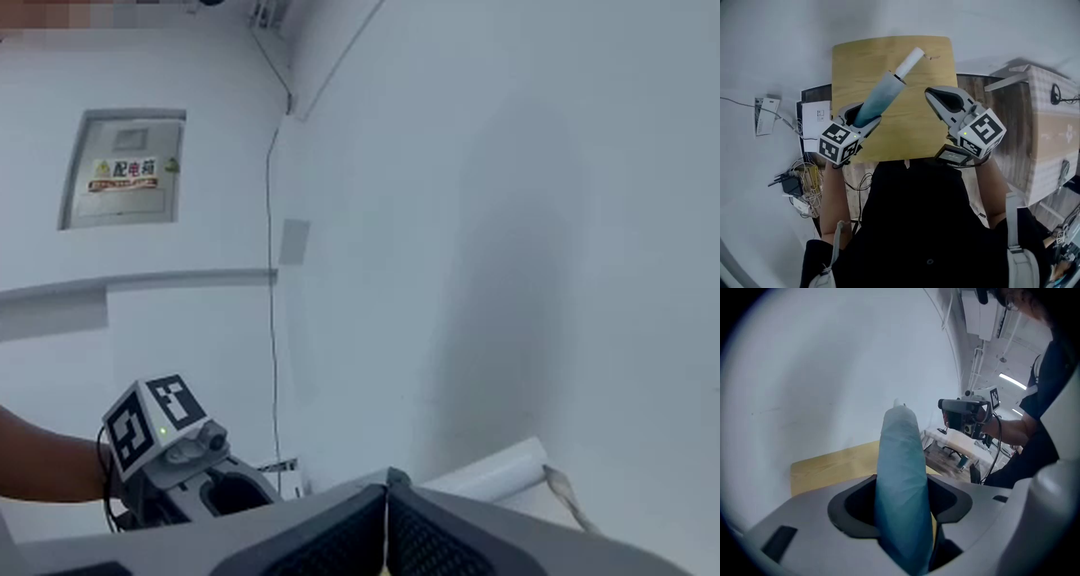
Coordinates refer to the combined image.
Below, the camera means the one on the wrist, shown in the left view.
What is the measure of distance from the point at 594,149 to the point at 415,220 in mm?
354

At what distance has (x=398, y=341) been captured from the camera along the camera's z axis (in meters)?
0.643

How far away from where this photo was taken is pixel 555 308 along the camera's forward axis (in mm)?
350

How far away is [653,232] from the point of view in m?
0.242

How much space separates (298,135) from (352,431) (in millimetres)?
1160

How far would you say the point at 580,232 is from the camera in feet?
1.062

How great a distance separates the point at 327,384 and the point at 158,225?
85.6 centimetres

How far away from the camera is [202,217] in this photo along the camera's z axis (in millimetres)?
1077

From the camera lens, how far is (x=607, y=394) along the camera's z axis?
274mm

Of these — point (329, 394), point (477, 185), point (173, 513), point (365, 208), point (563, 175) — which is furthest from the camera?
point (329, 394)

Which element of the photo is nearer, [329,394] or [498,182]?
[498,182]

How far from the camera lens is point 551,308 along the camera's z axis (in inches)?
13.99

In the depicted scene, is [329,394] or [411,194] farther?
[329,394]

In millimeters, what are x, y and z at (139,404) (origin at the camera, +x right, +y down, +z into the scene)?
(-187, 87, 201)

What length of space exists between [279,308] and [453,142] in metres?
0.875

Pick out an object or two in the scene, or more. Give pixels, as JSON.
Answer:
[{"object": "white handle", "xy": [489, 474]}]

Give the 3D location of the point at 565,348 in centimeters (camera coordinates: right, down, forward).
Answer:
(28.1, 7.4, 33.3)

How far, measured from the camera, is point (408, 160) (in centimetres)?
62.5
